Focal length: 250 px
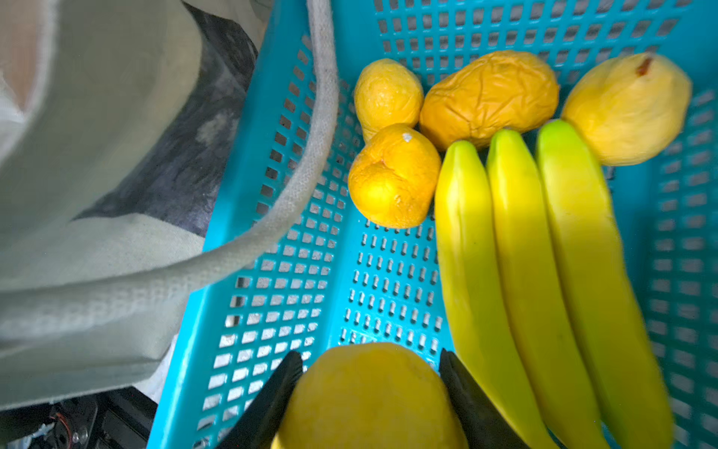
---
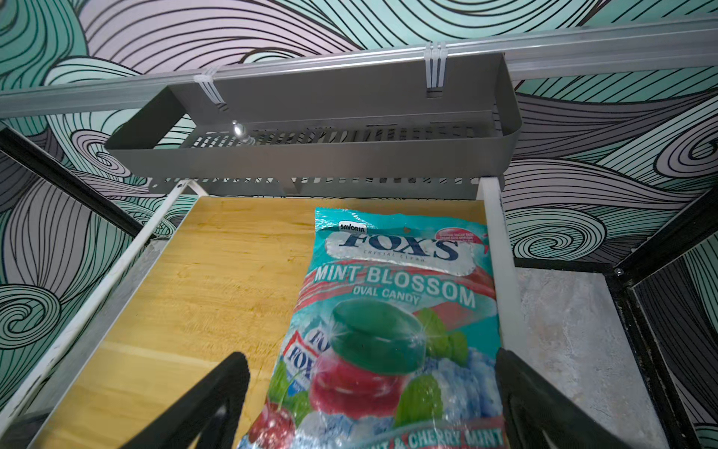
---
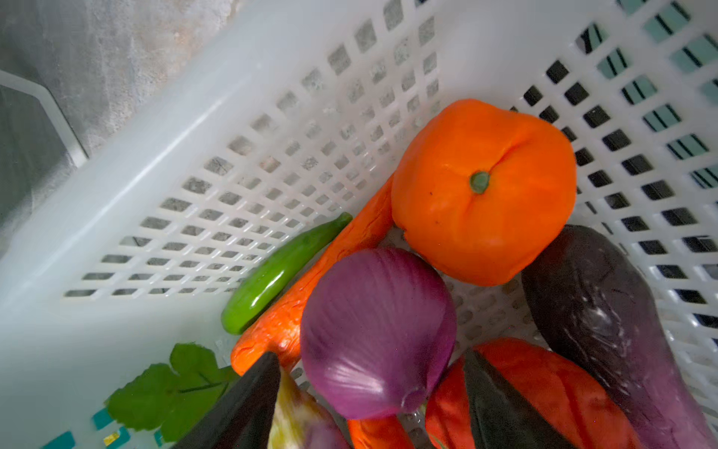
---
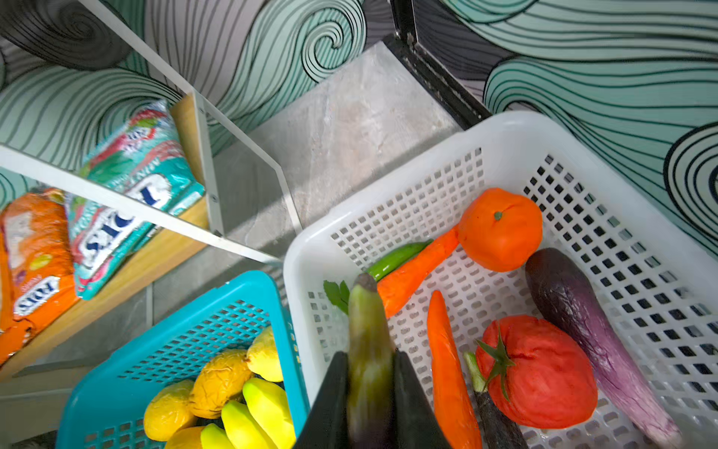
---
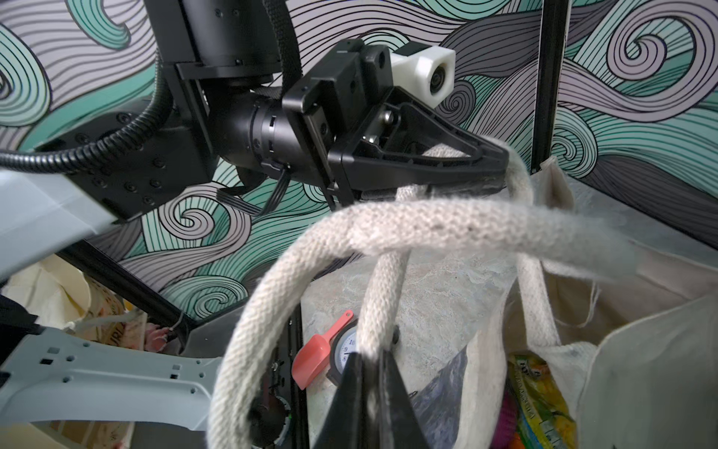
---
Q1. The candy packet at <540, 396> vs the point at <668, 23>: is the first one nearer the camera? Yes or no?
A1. Yes.

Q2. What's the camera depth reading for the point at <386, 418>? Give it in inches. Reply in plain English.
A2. About 2.3 inches from the camera.

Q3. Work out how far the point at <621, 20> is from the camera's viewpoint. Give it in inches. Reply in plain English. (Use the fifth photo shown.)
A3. That's 16.7 inches.

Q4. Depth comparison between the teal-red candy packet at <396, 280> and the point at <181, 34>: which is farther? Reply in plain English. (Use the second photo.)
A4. The point at <181, 34>.

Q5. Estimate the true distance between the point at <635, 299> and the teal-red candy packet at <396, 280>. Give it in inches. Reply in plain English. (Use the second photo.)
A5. Somewhere around 24.3 inches.

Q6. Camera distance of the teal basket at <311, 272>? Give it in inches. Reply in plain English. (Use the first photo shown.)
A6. The depth is 7.9 inches.

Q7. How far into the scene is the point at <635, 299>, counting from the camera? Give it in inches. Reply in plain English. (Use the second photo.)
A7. The depth is 19.1 inches.

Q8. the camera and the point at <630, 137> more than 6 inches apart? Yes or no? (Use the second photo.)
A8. Yes.

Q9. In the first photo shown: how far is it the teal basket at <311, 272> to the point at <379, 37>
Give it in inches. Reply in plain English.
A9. They're about 6.9 inches apart.

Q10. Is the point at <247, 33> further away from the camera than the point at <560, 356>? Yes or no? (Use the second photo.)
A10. No.

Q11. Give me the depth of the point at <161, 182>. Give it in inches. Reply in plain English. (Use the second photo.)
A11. It's 10.9 inches away.

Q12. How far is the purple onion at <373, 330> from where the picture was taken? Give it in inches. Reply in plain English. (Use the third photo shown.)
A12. Somewhere near 3.7 inches.

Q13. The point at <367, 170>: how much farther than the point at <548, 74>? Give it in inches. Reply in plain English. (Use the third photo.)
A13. My estimate is 1.4 inches.

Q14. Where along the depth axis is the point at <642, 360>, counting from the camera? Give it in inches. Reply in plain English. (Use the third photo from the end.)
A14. Maybe 3.8 inches.

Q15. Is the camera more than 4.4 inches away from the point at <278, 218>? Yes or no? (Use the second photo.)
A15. Yes.

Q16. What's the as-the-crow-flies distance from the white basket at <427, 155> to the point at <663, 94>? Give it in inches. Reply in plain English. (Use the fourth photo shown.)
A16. 7.2 inches or so.

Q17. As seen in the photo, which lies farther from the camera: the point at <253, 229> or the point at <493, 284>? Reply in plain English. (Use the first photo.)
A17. That would be the point at <493, 284>.

